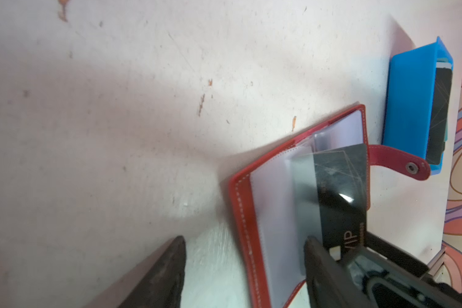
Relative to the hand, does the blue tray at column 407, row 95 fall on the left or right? Right.
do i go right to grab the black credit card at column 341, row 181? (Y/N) Y.
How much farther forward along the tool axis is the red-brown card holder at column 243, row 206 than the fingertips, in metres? About 0.02m.
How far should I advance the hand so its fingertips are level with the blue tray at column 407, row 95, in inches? About 6in.
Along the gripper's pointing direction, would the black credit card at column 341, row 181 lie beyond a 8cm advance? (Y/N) N.
